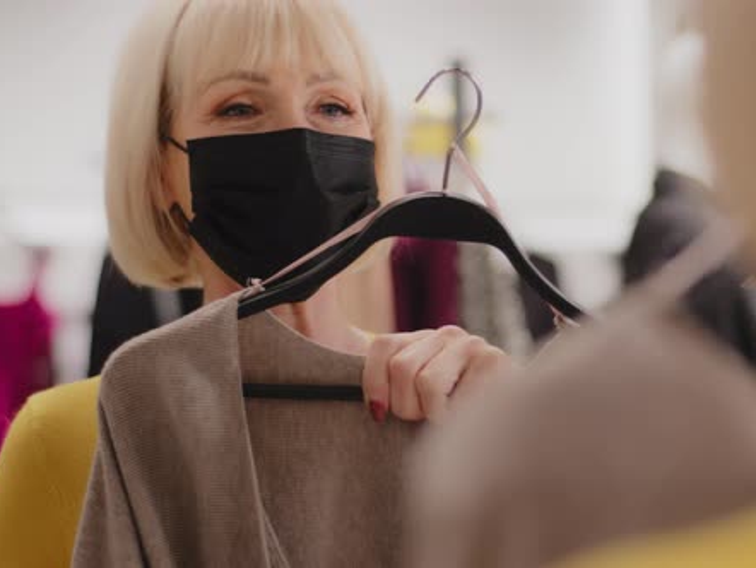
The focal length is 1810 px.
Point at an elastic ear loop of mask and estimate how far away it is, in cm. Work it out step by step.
Pixel: (175, 206)
Edges: (170, 137), (185, 233)
Apparent size = sqrt((185 - 170)**2 + (233 - 137)**2) = 97 px
Physical size ~ 8.0 cm
Distance from the camera = focal length * physical size / apparent size = 1810 * 8.0 / 97 = 149.3 cm
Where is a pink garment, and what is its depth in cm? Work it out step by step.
Pixel: (425, 284)
Edges: (423, 240), (426, 327)
Apparent size = sqrt((426 - 423)**2 + (327 - 240)**2) = 87 px
Physical size ~ 12.4 cm
Distance from the camera = focal length * physical size / apparent size = 1810 * 12.4 / 87 = 258.0 cm
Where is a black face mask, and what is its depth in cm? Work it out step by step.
Pixel: (276, 195)
Edges: (173, 213), (373, 170)
Apparent size = sqrt((373 - 173)**2 + (213 - 170)**2) = 205 px
Physical size ~ 16.3 cm
Distance from the camera = focal length * physical size / apparent size = 1810 * 16.3 / 205 = 143.9 cm
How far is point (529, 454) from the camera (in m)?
0.898
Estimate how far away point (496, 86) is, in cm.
343.0
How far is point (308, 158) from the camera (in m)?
1.425
